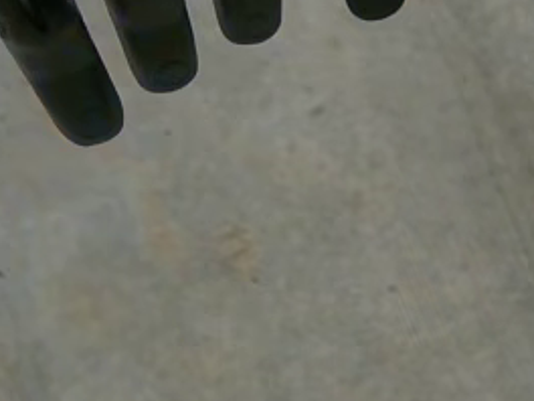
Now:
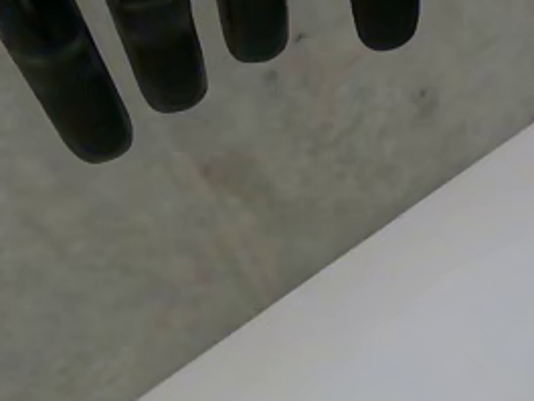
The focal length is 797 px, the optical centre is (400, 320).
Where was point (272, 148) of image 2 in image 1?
out of view
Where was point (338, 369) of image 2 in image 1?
out of view
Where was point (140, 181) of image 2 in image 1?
out of view
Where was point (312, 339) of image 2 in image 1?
out of view
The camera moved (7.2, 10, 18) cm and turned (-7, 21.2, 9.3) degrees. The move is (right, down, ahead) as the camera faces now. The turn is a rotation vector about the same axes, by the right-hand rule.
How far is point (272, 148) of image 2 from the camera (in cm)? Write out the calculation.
In image 1: out of view, so can't triangulate
Estimated depth ≈ 63.1 cm
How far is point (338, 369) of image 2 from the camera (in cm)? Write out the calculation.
In image 1: out of view, so can't triangulate
Estimated depth ≈ 50.3 cm
